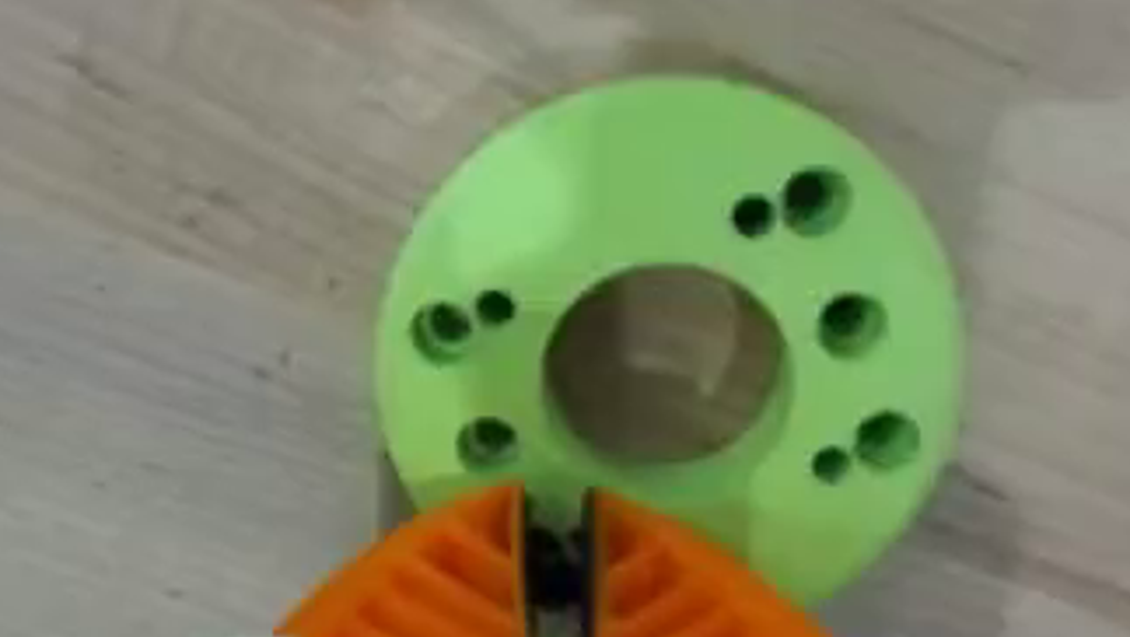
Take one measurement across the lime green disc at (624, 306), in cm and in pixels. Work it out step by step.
Real size ≈ 8.6 cm
Edge pixels: (402, 251), (959, 389)
Size in the image = √((959 − 402)² + (389 − 251)²) = 574 px
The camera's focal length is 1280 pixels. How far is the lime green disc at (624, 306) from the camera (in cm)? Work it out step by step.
Distance from the camera = focal length × real size / size in the image = 1280 × 8.6 / 574 = 19.2 cm
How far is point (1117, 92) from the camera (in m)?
0.196
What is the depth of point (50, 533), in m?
0.228
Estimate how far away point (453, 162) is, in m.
0.204
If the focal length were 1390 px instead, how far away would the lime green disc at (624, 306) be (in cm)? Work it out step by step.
Distance from the camera = focal length × real size / size in the image = 1390 × 8.6 / 574 = 20.8 cm
